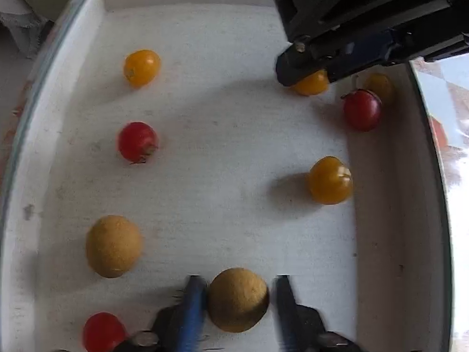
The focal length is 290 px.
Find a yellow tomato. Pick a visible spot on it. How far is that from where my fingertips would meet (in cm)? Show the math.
Where the fingertips would meet: pixel (238, 284), depth: about 13.1 cm
Yellow tomato: pixel (329, 179), depth: about 12.5 cm
Ahead = object depth - fingertip depth = 12.5 - 13.1 = -0.6 cm
Right of the fingertips: about 4.1 cm
Down from the fingertips: about -4.8 cm
Distance = sqrt(ahead^2 + right^2 + down^2) = sqrt((-0.6)^2 + 4.1^2 + (-4.8)^2) = 6.3 cm
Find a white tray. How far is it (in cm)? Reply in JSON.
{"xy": [221, 198], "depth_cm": 13.9}
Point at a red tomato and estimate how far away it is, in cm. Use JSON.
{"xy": [137, 138], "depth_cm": 12.8}
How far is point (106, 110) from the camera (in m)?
0.150
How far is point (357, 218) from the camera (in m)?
0.141
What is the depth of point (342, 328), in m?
0.128
